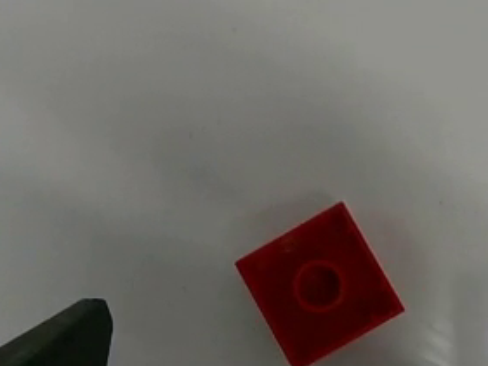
Input: Could you tell me the width of the small red cube at (322, 290)?
Output: about 1.2in
